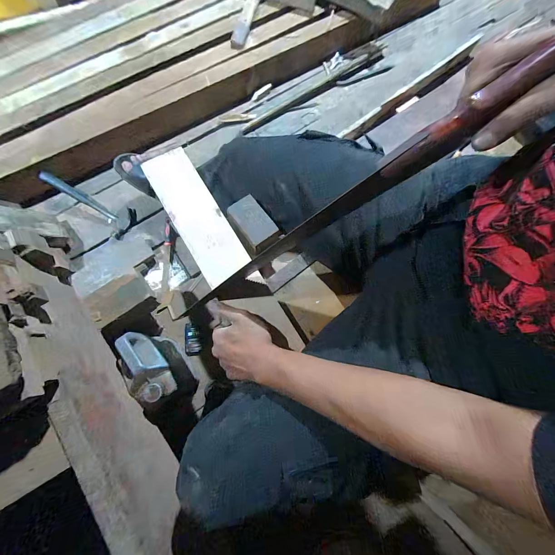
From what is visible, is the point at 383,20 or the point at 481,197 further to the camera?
the point at 383,20

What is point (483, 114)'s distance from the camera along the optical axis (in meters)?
0.239

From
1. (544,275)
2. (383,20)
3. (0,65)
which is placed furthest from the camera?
(383,20)

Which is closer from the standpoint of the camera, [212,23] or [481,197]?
[481,197]

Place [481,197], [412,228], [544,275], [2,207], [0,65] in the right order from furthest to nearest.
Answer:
[0,65] > [2,207] > [412,228] > [481,197] > [544,275]

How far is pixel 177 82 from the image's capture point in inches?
40.91

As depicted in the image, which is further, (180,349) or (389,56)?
(389,56)

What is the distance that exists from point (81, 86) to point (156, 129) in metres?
0.265

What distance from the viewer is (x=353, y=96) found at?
46.67 inches

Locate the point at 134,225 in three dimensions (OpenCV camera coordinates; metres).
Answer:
(-0.520, -0.191, 1.006)

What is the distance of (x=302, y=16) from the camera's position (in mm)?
1136

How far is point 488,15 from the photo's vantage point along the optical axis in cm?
138.0

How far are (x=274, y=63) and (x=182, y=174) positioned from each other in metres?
0.915

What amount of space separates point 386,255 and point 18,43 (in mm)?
1613

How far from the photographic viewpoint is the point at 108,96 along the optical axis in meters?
1.005

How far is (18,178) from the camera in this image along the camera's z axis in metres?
0.948

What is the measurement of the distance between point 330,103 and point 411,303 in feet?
3.747

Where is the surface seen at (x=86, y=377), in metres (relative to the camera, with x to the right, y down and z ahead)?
(-0.360, 0.188, 0.521)

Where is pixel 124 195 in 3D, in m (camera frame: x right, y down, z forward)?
(-0.571, -0.305, 1.035)

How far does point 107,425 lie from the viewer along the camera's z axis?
0.493 metres

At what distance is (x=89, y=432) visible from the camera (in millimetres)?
459

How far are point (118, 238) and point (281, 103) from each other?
0.857 metres

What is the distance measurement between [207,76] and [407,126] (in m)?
0.812
